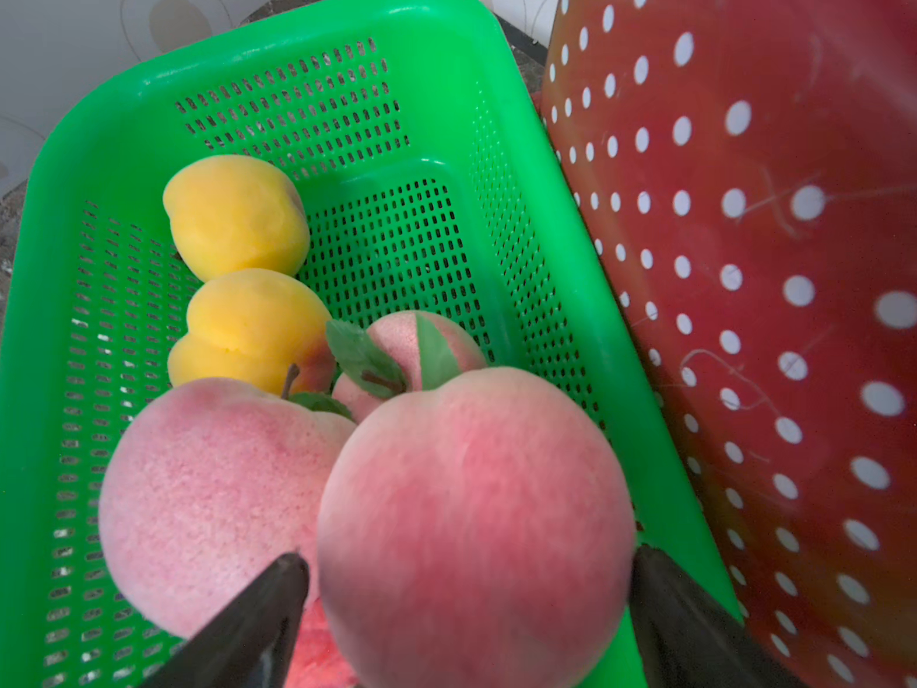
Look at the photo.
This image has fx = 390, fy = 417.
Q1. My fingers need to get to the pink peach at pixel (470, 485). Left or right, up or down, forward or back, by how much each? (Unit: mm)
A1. 0 left, 27 up, 2 back

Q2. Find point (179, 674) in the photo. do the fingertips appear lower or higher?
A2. higher

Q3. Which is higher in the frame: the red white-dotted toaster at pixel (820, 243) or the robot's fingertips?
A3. the red white-dotted toaster at pixel (820, 243)

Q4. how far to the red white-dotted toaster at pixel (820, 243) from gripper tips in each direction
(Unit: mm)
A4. 69 right, 70 up, 16 forward

